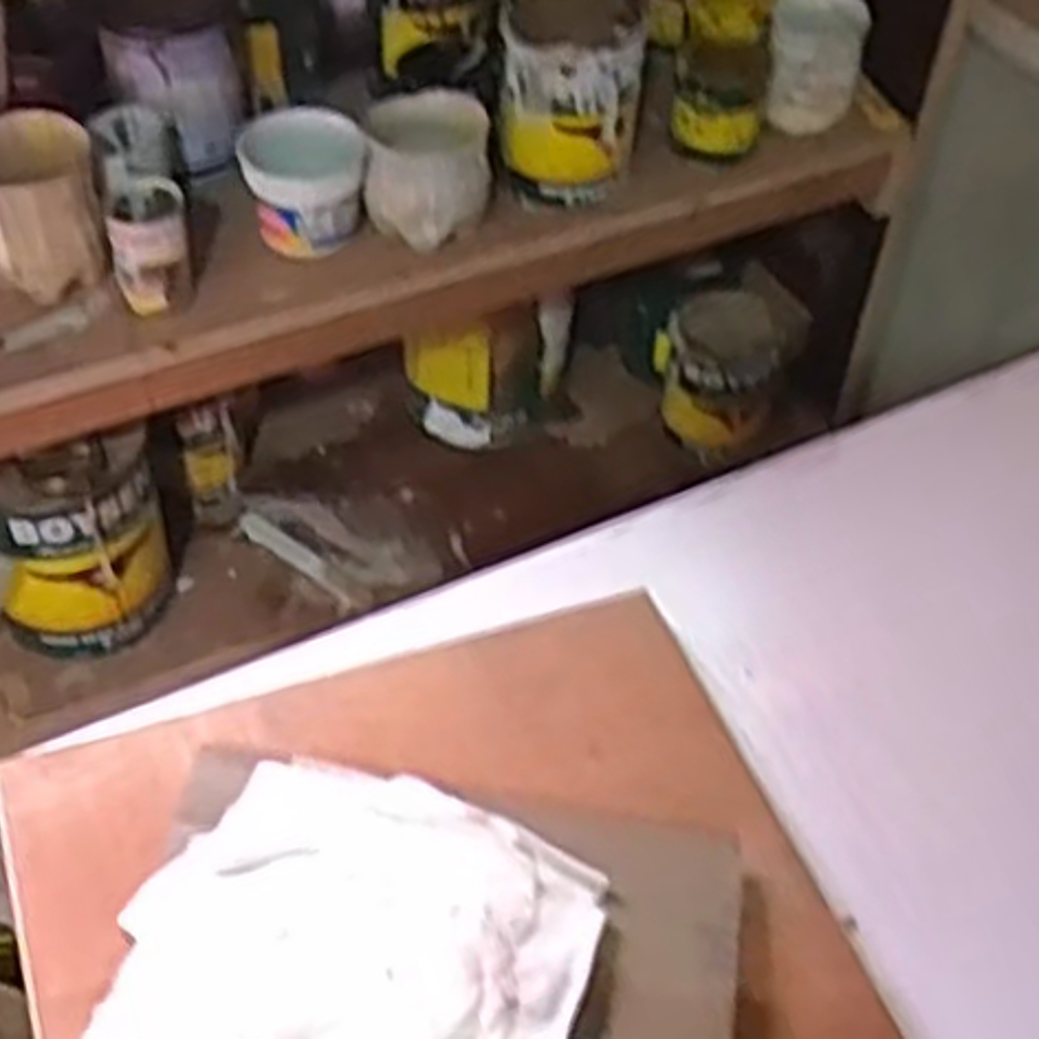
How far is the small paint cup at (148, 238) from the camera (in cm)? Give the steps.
Edge pixels: (142, 176), (154, 315)
Real size ≈ 10.1 cm
Apparent size = √((154 - 142)² + (315 - 176)²) = 140 px
Focal length ≈ 1460 px
Depth = focal length × real size / apparent size = 1460 × 10.1 / 140 = 105.3 cm
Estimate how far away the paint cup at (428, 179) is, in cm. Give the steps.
Edge pixels: (428, 89), (428, 251)
Real size ≈ 12.2 cm
Apparent size = 251 - 89 = 162 px
Depth = focal length × real size / apparent size = 1460 × 12.2 / 162 = 110.0 cm
